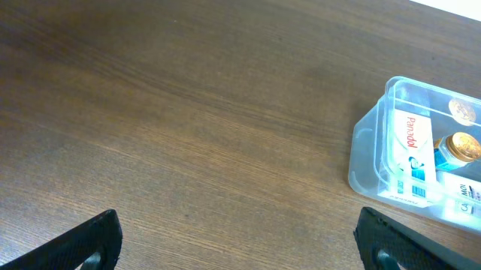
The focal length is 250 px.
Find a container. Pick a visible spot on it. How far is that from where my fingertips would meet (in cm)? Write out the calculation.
Where the fingertips would meet: pixel (239, 221), depth ≈ 9.5 cm
Container: pixel (413, 118), depth ≈ 32.8 cm
Ahead = object depth - fingertip depth = 32.8 - 9.5 = 23.3 cm
Right of the fingertips ≈ 23.5 cm
Down from the fingertips ≈ -5.7 cm
Straight-line distance = √(ahead² + right² + down²) = √(23.3² + 23.5² + (-5.7)²) = 33.6 cm
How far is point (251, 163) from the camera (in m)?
0.328
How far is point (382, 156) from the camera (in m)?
0.252
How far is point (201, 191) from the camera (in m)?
0.304
